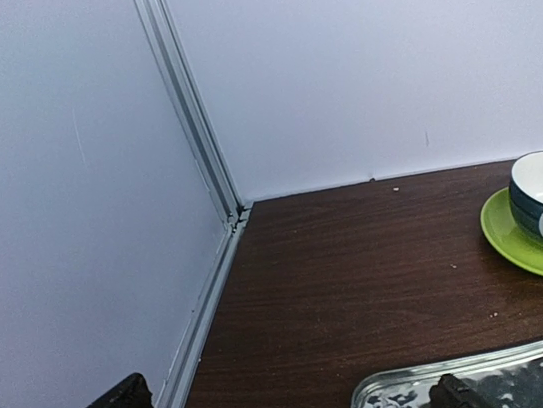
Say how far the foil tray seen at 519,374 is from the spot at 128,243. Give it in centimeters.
approx 35.0 centimeters
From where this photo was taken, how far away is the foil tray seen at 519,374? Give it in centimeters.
Estimated at 16.6 centimeters.
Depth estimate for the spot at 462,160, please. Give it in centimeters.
It's about 44.0 centimeters away.
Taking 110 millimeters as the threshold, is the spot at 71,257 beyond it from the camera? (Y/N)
Y.
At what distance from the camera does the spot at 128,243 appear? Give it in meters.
0.308 meters, roughly.
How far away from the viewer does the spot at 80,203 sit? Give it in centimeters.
Roughly 25.5 centimeters from the viewpoint.
